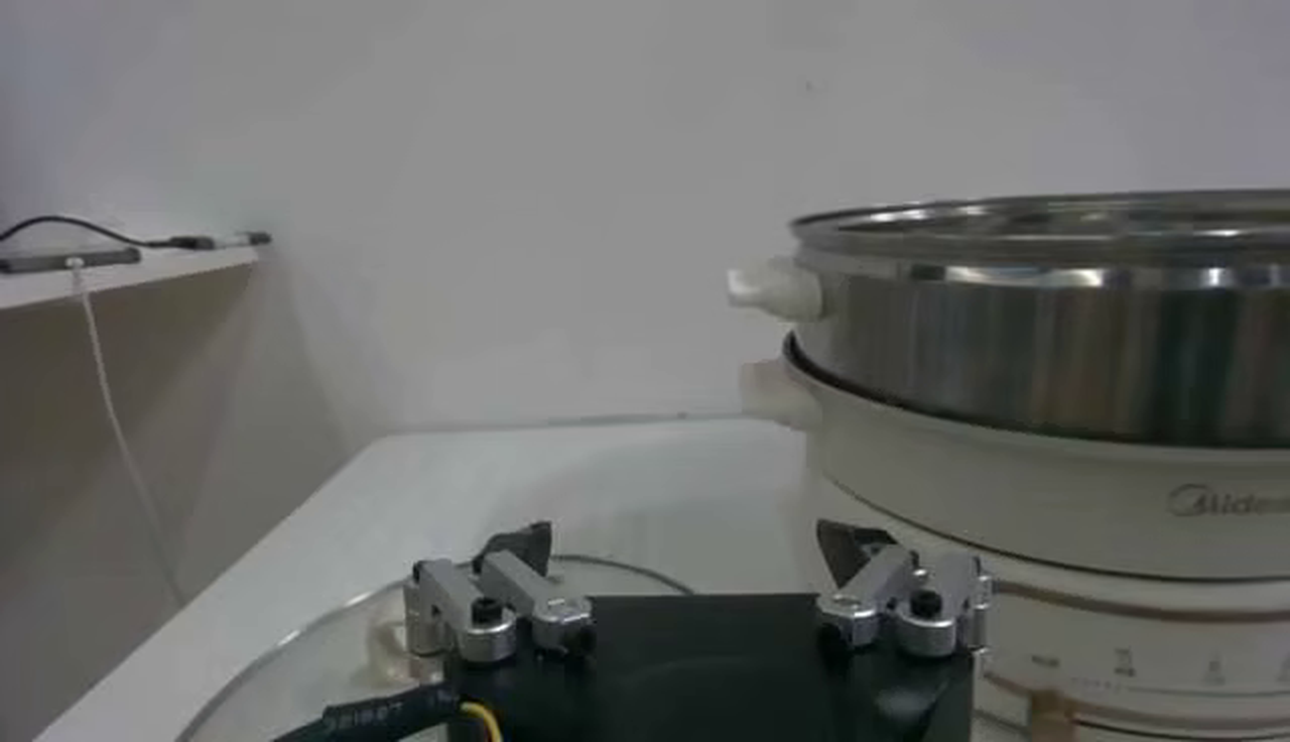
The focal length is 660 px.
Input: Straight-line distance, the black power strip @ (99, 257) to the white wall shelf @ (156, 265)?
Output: 4.4 centimetres.
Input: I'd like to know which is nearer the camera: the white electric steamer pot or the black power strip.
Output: The white electric steamer pot.
